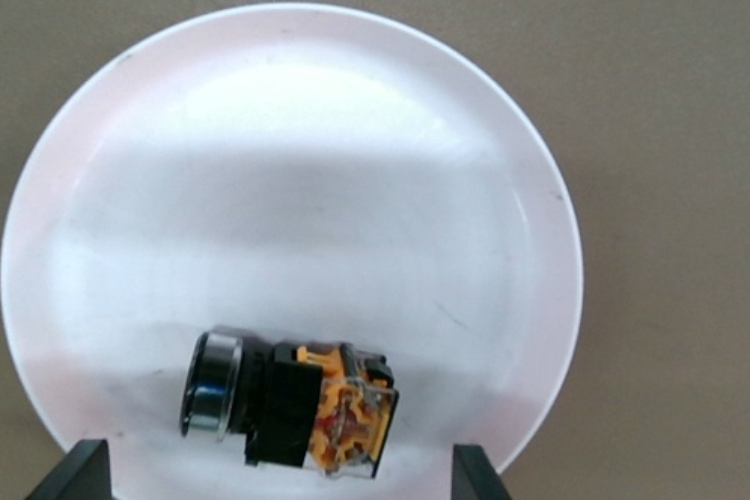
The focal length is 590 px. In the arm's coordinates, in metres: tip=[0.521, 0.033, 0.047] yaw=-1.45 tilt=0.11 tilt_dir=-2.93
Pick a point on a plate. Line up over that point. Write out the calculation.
Plate: at (282, 169)
Where the gripper would land: (288, 421)
Offset right in the image: about -0.001 m
Offset up in the image: about 0.077 m
Image right, in the arm's axes = (cos(yaw), sin(yaw)) = (cos(-1.45), sin(-1.45)) = (0.121, -0.993)
Image up, in the arm's axes = (-sin(yaw), cos(yaw)) = (0.993, 0.121)
Move = offset right * image right + offset up * image up = -0.001 * (0.121, -0.993) + 0.077 * (0.993, 0.121) = (0.076, 0.010) m
Goal = tip + move = (0.521, 0.033) + (0.076, 0.010) = (0.597, 0.043) m
Distance to move = sqrt(0.076^2 + 0.010^2) = 0.077 m
Already lined up (within 0.02 m)? 0.077 >= 0.02, so no
